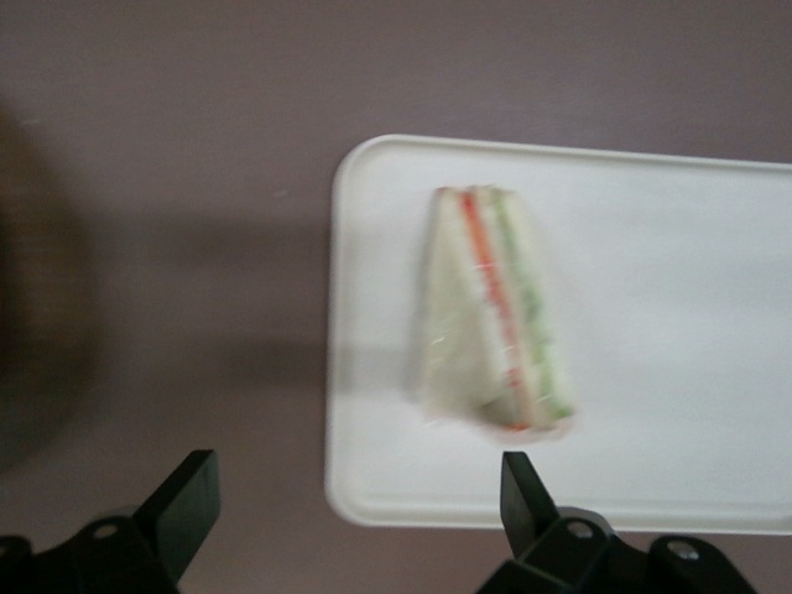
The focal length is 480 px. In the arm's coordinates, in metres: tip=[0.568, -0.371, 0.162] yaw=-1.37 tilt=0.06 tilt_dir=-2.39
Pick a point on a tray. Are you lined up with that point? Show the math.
Tray: at (668, 223)
Spot straight below the gripper: (371, 330)
Offset right in the image ≈ 0.196 m
Offset up in the image ≈ 0.068 m
Image right, in the arm's axes = (cos(yaw), sin(yaw)) = (cos(-1.37), sin(-1.37)) = (0.199, -0.980)
Image up, in the arm's axes = (-sin(yaw), cos(yaw)) = (0.980, 0.199)
Move = offset right × image right + offset up × image up = 0.196 × (0.199, -0.980) + 0.068 × (0.980, 0.199) = (0.106, -0.179) m
Target = tip + move = (0.568, -0.371) + (0.106, -0.179) = (0.674, -0.550) m
Length of the move = √(0.106² + (-0.179)²) = 0.208 m
Lined up (within 0.02 m)? 0.208 ≥ 0.02, so no
